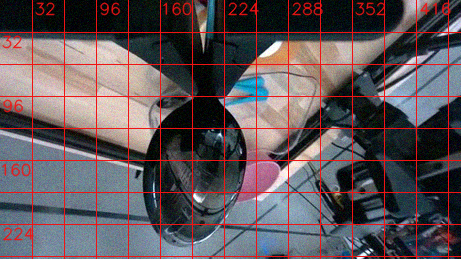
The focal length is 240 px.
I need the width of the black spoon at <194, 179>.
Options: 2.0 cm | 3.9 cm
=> 3.9 cm
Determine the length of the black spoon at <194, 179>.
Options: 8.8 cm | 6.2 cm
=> 6.2 cm
